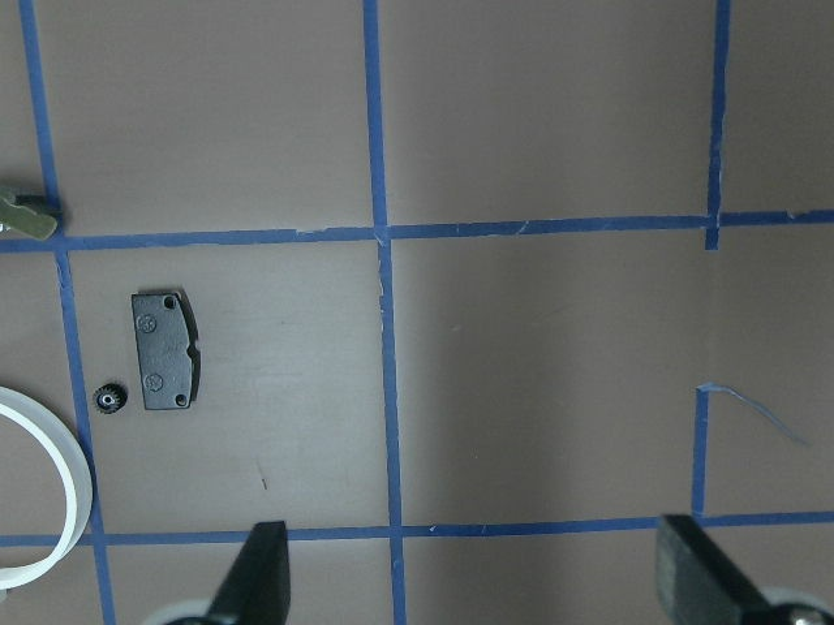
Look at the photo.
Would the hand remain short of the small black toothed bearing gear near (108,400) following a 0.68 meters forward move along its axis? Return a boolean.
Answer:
false
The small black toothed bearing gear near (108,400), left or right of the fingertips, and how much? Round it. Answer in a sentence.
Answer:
The lateral shift required before the jaws line up with the small black toothed bearing gear near (108,400) is 0.25 meters left.
